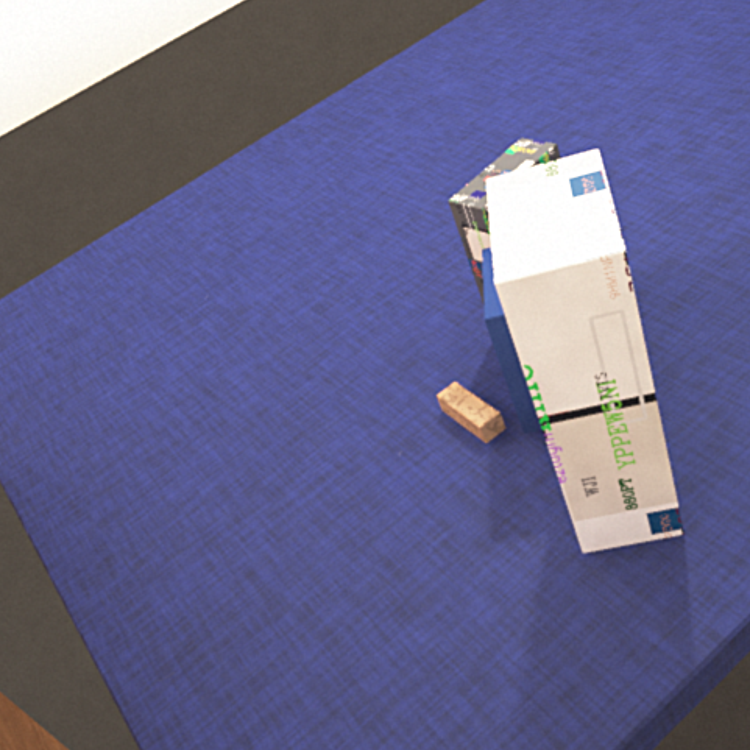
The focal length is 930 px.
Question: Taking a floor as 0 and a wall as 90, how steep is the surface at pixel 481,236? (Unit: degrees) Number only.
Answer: 90

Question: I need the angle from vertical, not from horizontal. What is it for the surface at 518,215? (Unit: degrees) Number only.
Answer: 90

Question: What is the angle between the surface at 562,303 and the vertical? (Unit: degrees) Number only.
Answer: 0

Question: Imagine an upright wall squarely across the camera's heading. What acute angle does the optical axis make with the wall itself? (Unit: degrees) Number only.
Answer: 52

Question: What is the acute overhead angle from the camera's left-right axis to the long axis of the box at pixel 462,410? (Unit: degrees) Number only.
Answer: 57

